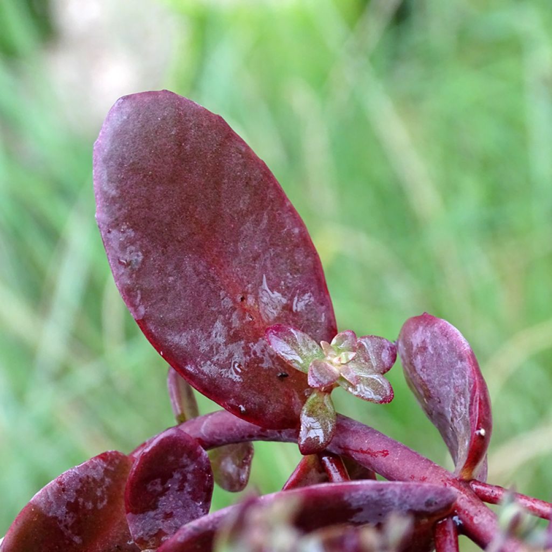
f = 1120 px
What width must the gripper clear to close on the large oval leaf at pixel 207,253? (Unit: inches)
0.7 inches

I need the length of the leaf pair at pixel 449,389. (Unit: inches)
0.7 inches

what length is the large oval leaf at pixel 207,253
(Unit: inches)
1.4 inches

